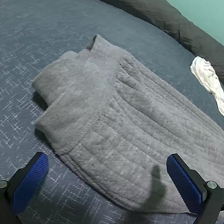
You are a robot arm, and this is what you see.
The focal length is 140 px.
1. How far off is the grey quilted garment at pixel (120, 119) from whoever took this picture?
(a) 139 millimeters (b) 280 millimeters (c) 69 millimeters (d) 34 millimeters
a
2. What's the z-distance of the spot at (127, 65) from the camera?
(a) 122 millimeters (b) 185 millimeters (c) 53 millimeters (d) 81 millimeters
b
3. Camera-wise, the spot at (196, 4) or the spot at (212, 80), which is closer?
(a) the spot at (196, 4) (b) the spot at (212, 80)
b
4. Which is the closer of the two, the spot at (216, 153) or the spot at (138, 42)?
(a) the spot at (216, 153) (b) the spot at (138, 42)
a
